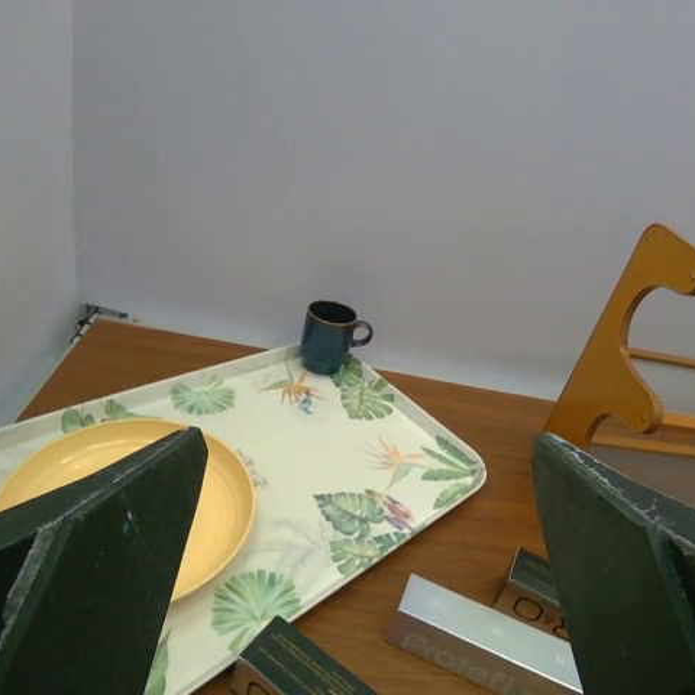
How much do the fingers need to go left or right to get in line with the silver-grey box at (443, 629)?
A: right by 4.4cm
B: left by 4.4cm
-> A
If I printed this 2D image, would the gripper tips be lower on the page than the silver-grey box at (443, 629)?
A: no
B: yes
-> A
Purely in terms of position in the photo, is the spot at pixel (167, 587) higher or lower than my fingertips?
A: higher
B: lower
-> B
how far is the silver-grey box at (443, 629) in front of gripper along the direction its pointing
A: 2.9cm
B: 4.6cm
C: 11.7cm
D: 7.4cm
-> B
